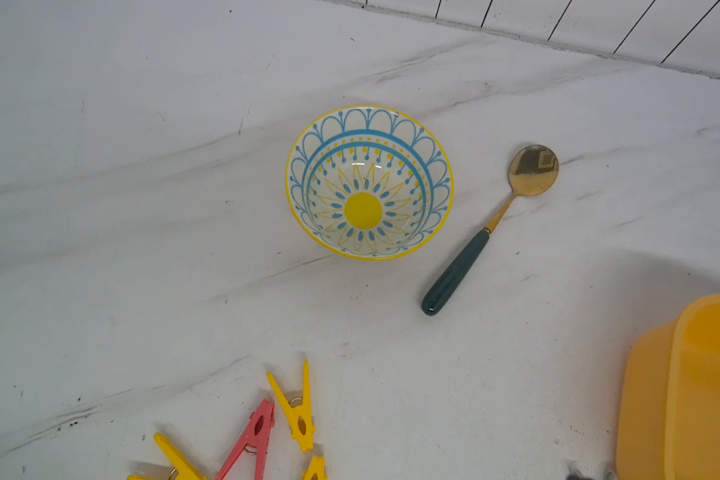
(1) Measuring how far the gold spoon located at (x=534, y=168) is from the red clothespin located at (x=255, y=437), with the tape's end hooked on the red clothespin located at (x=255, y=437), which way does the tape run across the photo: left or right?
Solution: right
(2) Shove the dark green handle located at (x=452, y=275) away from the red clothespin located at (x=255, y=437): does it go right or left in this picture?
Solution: right
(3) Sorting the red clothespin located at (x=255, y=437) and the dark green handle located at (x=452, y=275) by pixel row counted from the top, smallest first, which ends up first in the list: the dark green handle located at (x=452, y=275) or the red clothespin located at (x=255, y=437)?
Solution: the dark green handle
